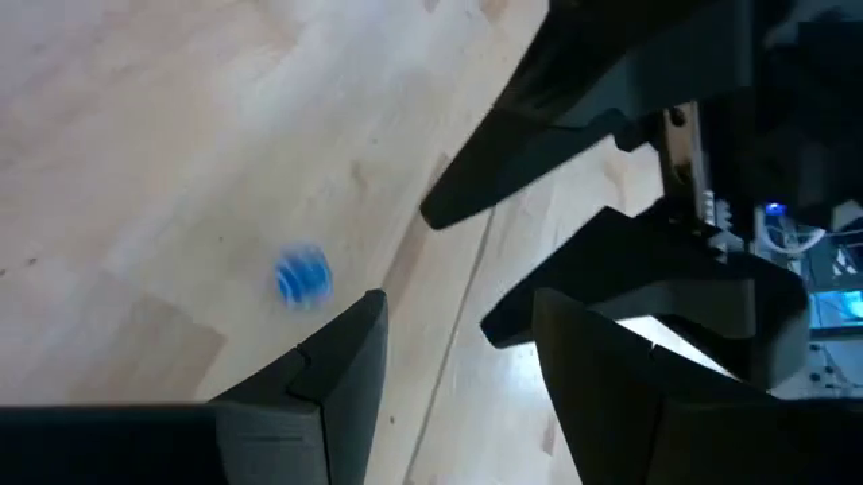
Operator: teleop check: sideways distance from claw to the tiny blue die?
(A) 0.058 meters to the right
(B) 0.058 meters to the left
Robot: B
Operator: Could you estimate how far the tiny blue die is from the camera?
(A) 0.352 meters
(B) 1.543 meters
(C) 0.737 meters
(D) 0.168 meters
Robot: D
